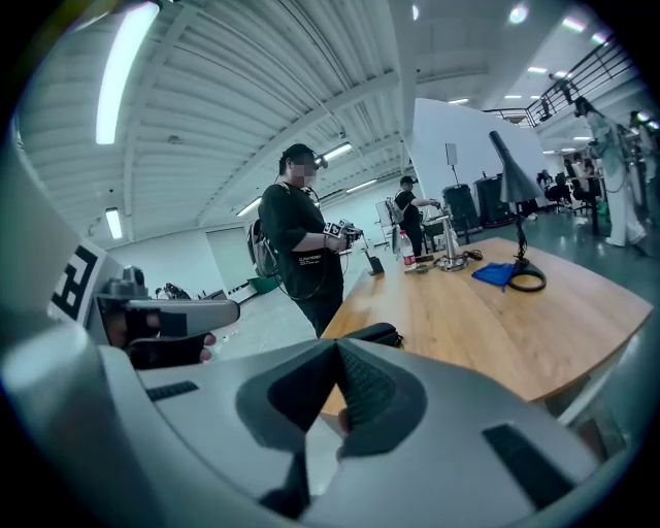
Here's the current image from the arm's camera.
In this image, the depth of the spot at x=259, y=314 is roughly 314.5 cm.
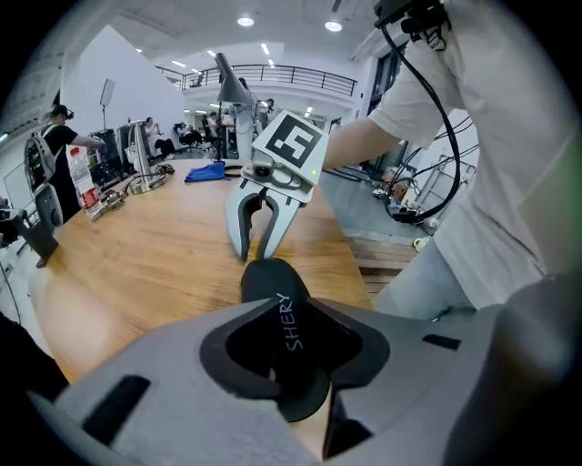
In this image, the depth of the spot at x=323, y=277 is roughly 20.7 cm.
